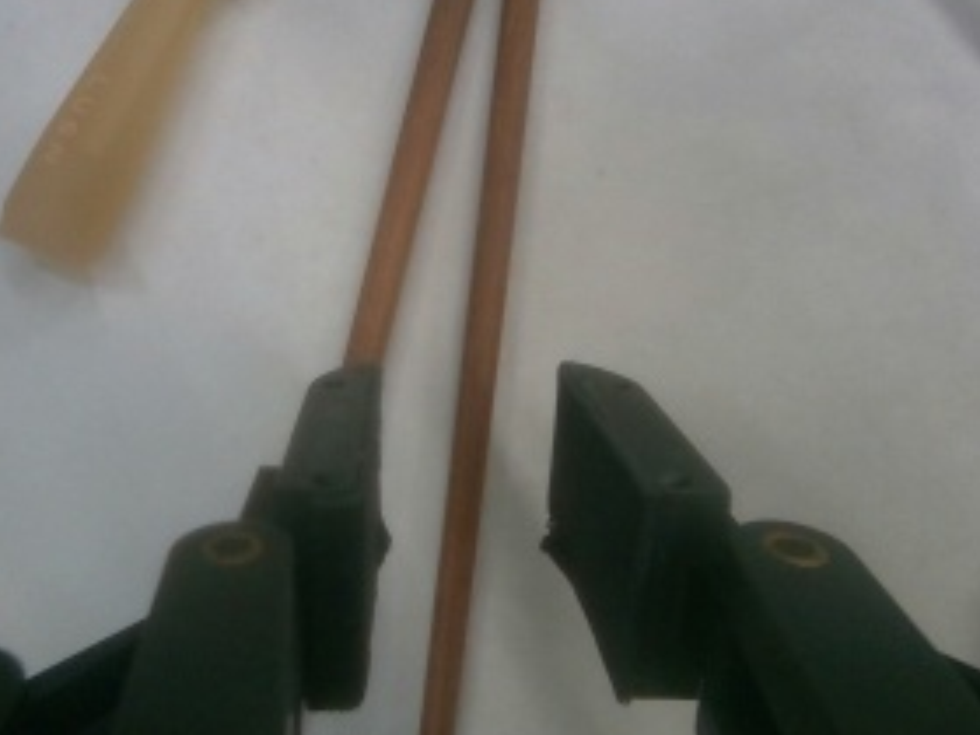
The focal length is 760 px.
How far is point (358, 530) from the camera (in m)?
0.074
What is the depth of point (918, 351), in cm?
13.4
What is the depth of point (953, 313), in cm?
13.5
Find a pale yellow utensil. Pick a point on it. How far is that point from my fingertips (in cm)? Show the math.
Where the fingertips would meet: pixel (458, 415), depth ≈ 11.2 cm
Pale yellow utensil: pixel (117, 117), depth ≈ 14.3 cm
Ahead = object depth - fingertip depth = 14.3 - 11.2 = 3.1 cm
Right of the fingertips ≈ -6.2 cm
Down from the fingertips ≈ -5.4 cm
Total distance = sqrt(ahead^2 + right^2 + down^2) = sqrt(3.1^2 + (-6.2)^2 + (-5.4)^2) = 8.8 cm
